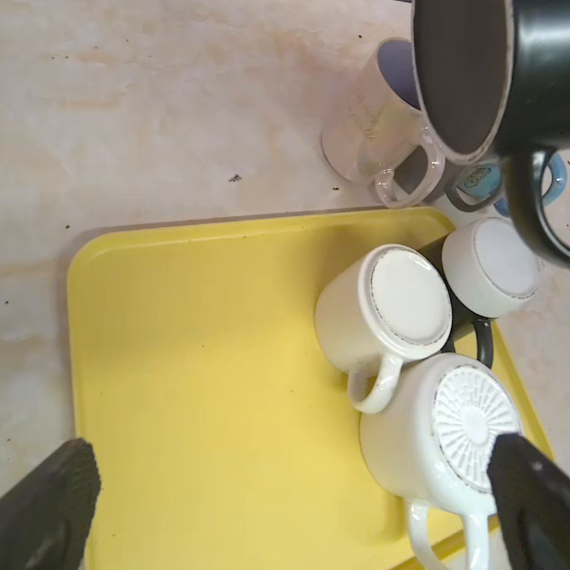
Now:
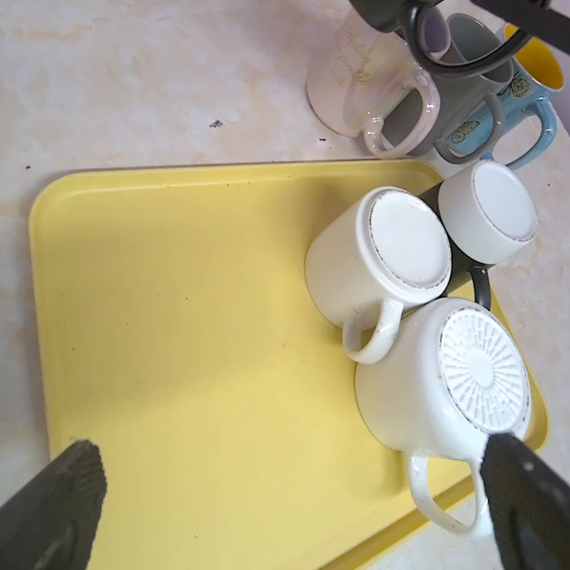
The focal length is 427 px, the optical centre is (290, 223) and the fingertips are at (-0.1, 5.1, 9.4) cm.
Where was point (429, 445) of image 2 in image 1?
[426, 497]
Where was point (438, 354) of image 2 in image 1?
[432, 412]
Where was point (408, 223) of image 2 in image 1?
[408, 281]
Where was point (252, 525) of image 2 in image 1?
[257, 564]
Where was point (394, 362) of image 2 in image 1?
[393, 415]
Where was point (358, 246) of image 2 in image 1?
[360, 304]
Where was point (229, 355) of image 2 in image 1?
[241, 400]
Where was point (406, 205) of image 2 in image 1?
[407, 263]
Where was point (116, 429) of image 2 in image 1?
[136, 467]
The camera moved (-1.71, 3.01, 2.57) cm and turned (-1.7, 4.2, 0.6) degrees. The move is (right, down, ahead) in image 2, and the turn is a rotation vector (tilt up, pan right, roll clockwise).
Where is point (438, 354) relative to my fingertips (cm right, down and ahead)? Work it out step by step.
Same point in image 1: (432, 412)
Lens distortion: small
Without the rotation = (432, 412) rotated by (1.7, -4.2, -0.6) degrees = (398, 392)
Shift in x = 398 − 438 = -40 px
Pixels from centre = 398 − 290 = 108 px
Depth = (focal length × move right − pixels from centre × move ahead) ÷ shift = (427 × (-1.71) − 108 × 2.57) ÷ (-40) = (-730.17 − 277.56) ÷ (-40) = -1007.73 ÷ (-40) = 25.2 cm
Right of the camera ≈ 8.7 cm
Down from the camera ≈ 7.2 cm
Offset = (right, down, depth) − fingertips = (8.7, 7.2, 25.2) − (-0.1, 5.1, 9.4) = (8.8, 2.1, 15.8) cm
Would closing now pinch that exact spot? no
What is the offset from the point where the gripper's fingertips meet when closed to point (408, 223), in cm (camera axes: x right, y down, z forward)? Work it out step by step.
Same point in image 1: (408, 281)
Lens distortion: small, but non-square pixels can throw off triangulation
Depth by eye ≈ 30.2 cm
Right of the camera = (x − centre x) × depth ÷ focal length = (408 − 290) × 30.2 ÷ 427 = 8.3 cm
Down from the camera = (y − centre y) × depth ÷ focal length = (223 − 223) × 30.2 ÷ 427 = 0.0 cm
Offset = (right, down, depth) − fingertips = (8.3, 0.0, 30.2) − (-0.1, 5.1, 9.4) = (8.4, -5.1, 20.8) cm
Would closing now pinch that exact spot? no
